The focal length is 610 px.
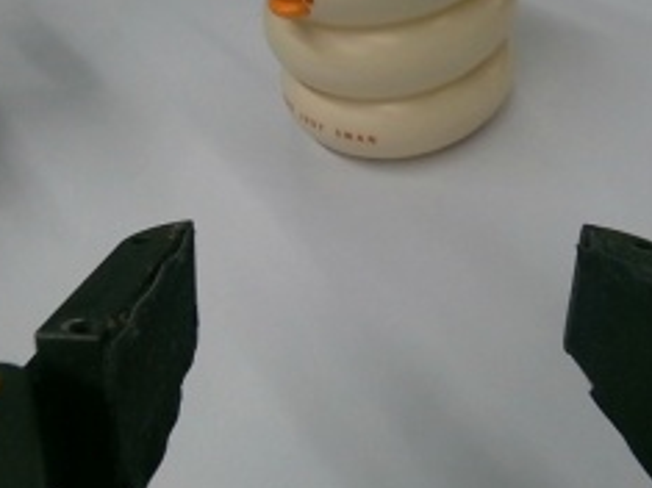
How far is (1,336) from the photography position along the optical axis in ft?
0.804

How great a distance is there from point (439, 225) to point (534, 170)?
4.6 cm

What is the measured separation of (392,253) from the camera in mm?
231

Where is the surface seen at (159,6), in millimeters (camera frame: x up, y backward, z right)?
(153, -381, -107)

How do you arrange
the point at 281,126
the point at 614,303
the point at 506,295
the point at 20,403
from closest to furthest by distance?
1. the point at 20,403
2. the point at 614,303
3. the point at 506,295
4. the point at 281,126

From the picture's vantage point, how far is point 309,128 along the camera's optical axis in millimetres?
255

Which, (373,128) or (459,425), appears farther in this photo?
(373,128)

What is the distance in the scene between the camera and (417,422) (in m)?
0.191

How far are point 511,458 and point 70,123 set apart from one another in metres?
0.274

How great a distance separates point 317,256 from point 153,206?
0.280ft

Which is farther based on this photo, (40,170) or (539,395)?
(40,170)

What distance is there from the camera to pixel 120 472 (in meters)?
0.072

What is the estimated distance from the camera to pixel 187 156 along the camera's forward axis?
0.289 metres

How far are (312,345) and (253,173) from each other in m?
0.093

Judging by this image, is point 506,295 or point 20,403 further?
point 506,295

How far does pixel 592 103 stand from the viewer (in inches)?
10.06

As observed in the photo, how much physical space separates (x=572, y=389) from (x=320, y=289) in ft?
0.302

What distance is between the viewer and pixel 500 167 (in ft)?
0.802

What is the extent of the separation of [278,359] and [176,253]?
0.131 m

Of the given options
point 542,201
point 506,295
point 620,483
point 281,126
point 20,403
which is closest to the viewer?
point 20,403

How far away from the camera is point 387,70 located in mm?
214

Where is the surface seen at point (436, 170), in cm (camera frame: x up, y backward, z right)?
(3.1, -25.1, 4.6)

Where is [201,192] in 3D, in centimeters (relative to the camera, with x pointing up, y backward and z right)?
(2.3, -27.2, -5.6)
